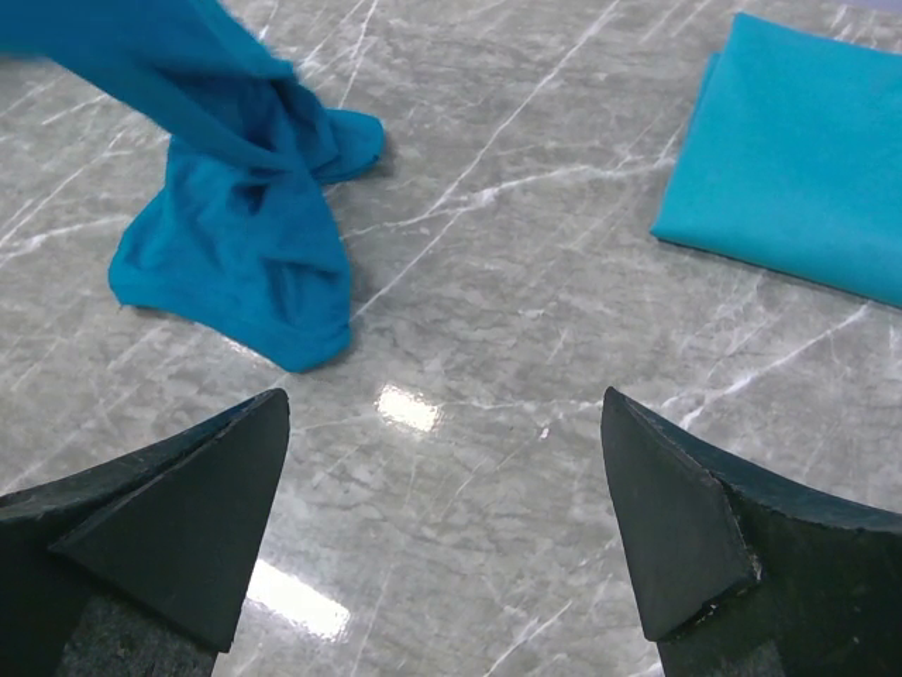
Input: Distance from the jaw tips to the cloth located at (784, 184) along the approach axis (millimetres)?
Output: 234mm.
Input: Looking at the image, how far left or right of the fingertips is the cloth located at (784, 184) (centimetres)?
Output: 21.9cm right.
